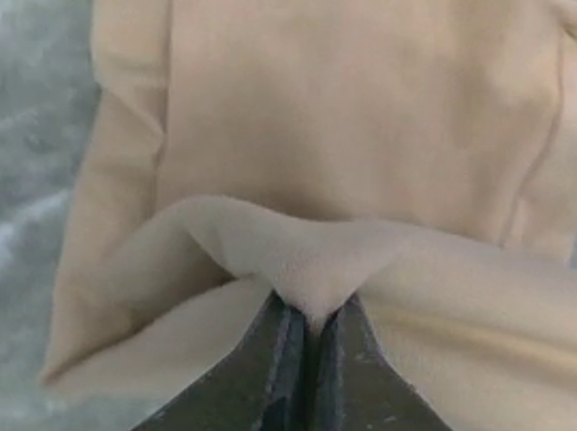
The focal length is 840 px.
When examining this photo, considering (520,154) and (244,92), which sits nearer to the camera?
(244,92)

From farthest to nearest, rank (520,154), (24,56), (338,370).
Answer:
1. (520,154)
2. (24,56)
3. (338,370)

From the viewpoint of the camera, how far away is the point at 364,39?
30.4 cm

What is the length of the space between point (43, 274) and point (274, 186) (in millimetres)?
83

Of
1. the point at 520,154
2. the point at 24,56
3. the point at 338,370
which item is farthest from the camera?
the point at 520,154

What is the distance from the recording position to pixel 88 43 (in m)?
0.28

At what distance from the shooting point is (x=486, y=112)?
322 millimetres

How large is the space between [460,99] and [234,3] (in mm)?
97

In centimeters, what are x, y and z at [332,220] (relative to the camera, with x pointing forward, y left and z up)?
(30.5, -1.6, -0.2)

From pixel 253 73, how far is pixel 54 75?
0.06 m

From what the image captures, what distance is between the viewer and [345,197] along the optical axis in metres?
0.31

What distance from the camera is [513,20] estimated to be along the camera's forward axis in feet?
1.04

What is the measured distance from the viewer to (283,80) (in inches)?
11.45

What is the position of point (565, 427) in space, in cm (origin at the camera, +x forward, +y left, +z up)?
(18.1, -6.1, -4.7)

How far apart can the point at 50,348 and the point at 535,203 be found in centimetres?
19.6

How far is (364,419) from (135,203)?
20.5 centimetres

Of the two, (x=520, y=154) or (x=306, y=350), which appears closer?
(x=306, y=350)

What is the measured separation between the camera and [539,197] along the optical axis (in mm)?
341

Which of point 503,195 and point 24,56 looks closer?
point 24,56

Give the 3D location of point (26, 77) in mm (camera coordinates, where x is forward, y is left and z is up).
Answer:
(270, 82, 44)

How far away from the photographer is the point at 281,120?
293mm

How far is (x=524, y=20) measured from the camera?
31.8cm

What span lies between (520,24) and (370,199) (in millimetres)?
90
